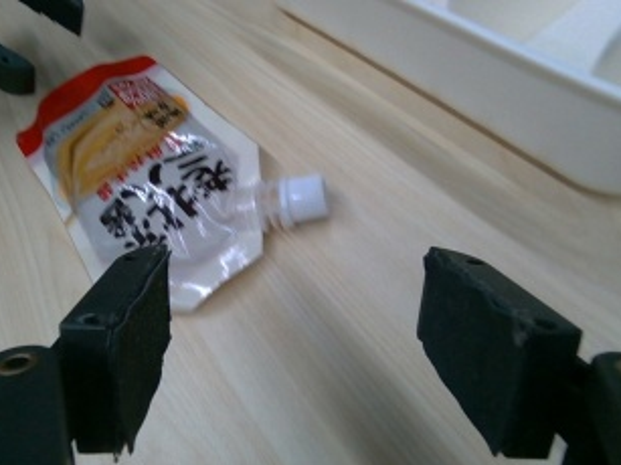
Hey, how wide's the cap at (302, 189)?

0.7 in.

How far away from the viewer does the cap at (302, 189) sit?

6.8 in.

